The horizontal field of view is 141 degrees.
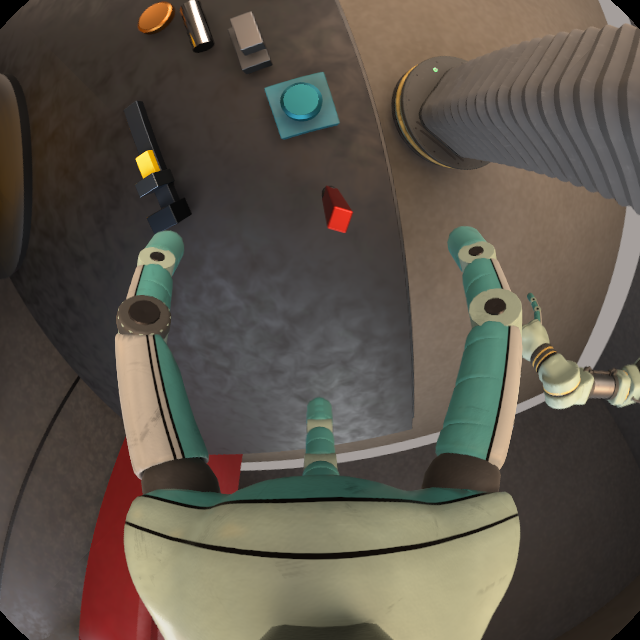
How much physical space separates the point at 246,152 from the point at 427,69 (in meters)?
0.934

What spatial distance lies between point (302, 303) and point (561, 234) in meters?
2.037

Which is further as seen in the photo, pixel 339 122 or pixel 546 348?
pixel 546 348

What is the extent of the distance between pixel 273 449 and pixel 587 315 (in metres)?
3.201

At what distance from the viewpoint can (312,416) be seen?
16.7 cm

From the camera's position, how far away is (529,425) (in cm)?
251.1

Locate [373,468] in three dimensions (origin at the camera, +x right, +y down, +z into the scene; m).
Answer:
(0.679, 1.885, 2.894)

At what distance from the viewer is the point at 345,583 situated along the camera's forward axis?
16 millimetres

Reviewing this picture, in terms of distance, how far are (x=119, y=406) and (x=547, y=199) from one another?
270.0 centimetres

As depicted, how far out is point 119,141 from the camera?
33.4cm

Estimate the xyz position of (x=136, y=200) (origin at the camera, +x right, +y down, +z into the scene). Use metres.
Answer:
(-0.392, -0.255, 0.419)

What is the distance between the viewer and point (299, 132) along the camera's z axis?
0.348 m

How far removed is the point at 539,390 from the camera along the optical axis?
8.013ft

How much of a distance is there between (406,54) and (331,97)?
1098mm

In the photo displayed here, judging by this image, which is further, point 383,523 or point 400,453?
point 400,453

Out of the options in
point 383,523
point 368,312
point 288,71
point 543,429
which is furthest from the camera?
point 543,429

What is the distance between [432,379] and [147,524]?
2353 millimetres

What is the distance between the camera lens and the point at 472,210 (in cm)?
123.6

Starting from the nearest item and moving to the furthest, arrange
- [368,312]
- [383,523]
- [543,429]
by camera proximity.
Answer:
[383,523] → [368,312] → [543,429]

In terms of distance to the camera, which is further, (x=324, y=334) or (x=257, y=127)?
(x=324, y=334)

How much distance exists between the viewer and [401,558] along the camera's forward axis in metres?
0.019

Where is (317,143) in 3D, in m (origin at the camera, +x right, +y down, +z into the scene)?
(-0.004, -0.312, 0.388)

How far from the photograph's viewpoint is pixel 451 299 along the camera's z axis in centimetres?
160.3
